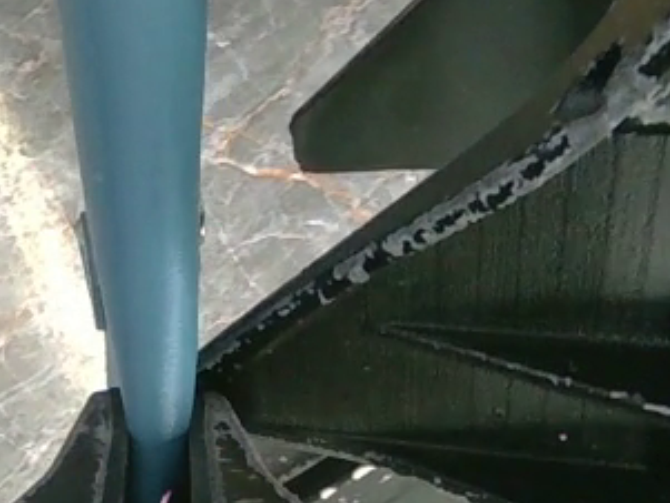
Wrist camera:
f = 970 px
Of the spot at (341,412) and the spot at (145,221), the one nearer the lens is the spot at (145,221).
Of the spot at (577,16) and the spot at (606,116), the one nearer the lens is the spot at (606,116).
Of the spot at (67,250) and the spot at (136,90), the one nearer the lens is the spot at (136,90).
In camera coordinates, the spot at (441,185) has a depth of 12.0 cm.
The distance separating the spot at (606,116) and the spot at (136,90) is roughly 5.6 cm.
A string stretched from the spot at (441,185) to the spot at (341,412) would measure 4.1 cm.
The distance separating the spot at (577,16) and the spot at (67,250) is roughly 15.8 cm.
